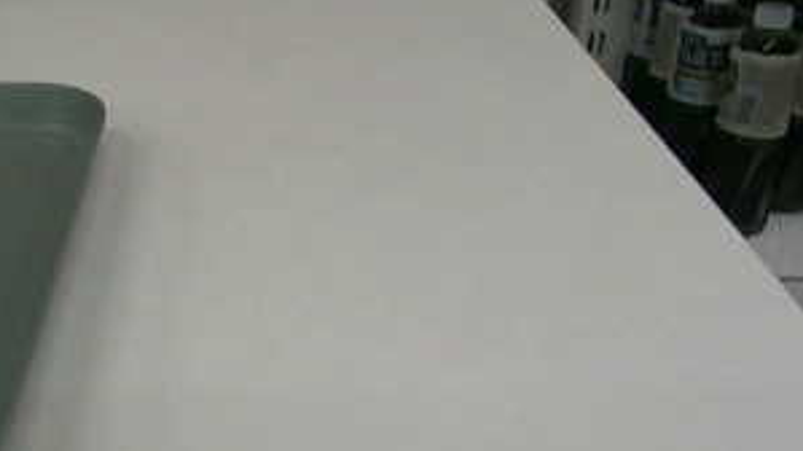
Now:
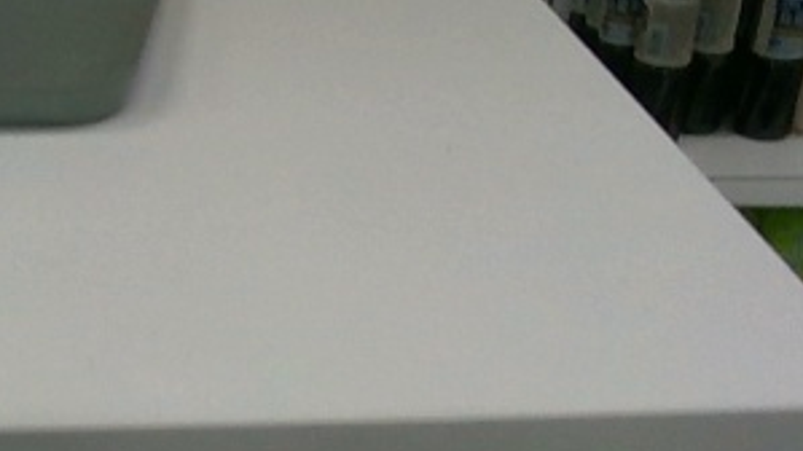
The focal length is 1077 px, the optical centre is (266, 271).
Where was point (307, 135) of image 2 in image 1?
out of view
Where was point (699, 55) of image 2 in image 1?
[796, 119]
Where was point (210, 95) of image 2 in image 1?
[153, 431]
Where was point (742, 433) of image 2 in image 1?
out of view
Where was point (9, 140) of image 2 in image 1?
out of view
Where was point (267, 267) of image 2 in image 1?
out of view
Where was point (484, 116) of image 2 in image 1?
out of view
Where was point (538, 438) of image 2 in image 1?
out of view
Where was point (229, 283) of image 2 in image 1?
out of view
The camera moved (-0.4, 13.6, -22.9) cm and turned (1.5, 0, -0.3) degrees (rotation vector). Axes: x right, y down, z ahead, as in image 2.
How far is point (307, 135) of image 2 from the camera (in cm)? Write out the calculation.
Same point in image 1: out of view, so can't triangulate
Depth by eye ~ 47.6 cm
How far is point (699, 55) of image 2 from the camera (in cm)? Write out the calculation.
Same point in image 1: (796, 119)
Lens distortion: small
With the camera's turn undone = (796, 119) rotated by (-1.5, 0, 0.3) degrees = (795, 150)
Parallax in x = 795 - 699 = 96 px
Pixels from centre = 795 - 266 = 529 px
Depth = (focal length * move right - pixels from centre * move ahead) / parallax = (1077 * (-0.4) - 529 * (-22.9)) / 96 = (-430.8 - (-12114.1)) / 96 = 11683.3 / 96 = 121.7 cm
